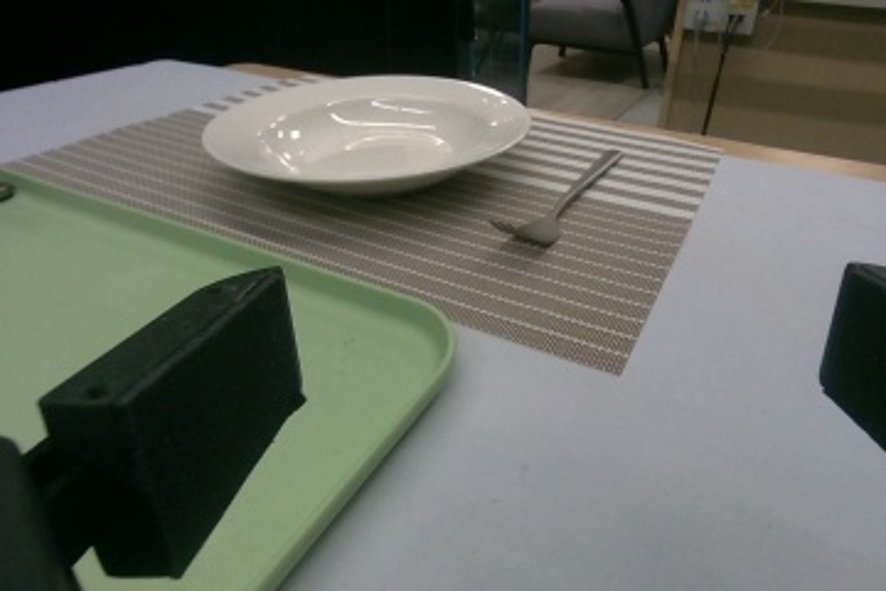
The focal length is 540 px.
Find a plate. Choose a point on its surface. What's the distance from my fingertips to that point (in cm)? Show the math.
Where the fingertips would meet: pixel (563, 326), depth: about 11.2 cm
Plate: pixel (367, 134), depth: about 41.6 cm
Forward = object depth - fingertip depth = 41.6 - 11.2 = 30.4 cm
Right of the fingertips: about -12.8 cm
Down from the fingertips: about -13.2 cm
Distance = sqrt(forward^2 + right^2 + down^2) = sqrt(30.4^2 + (-12.8)^2 + (-13.2)^2) = 35.5 cm
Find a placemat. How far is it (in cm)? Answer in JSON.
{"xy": [562, 299], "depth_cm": 26.0}
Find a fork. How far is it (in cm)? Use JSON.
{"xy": [542, 230], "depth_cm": 30.8}
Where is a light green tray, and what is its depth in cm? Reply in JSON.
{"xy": [102, 264], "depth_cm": 26.9}
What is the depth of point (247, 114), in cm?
37.4
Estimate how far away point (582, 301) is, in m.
0.259
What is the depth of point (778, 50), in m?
1.344
